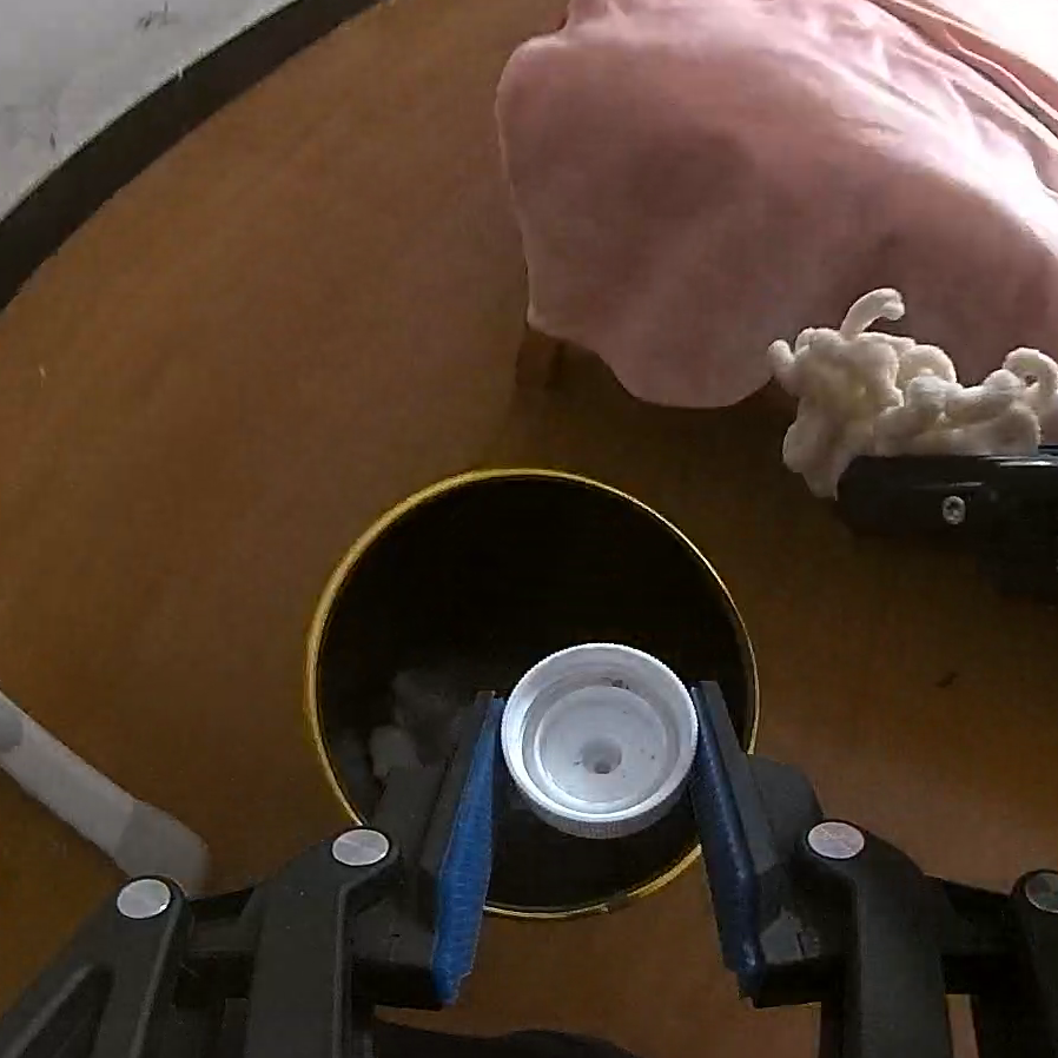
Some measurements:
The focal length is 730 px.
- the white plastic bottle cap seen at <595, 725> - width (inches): 1.2
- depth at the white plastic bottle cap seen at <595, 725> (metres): 0.113
